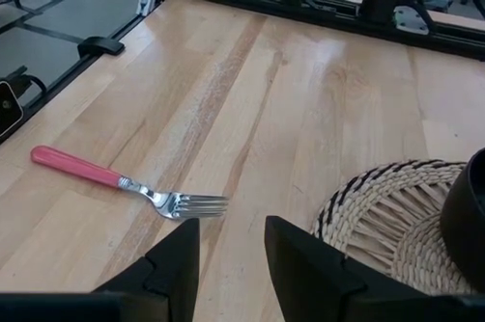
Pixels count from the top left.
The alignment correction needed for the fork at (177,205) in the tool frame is 3.1 cm to the left and 6.2 cm down.
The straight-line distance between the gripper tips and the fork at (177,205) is 16.2 cm.
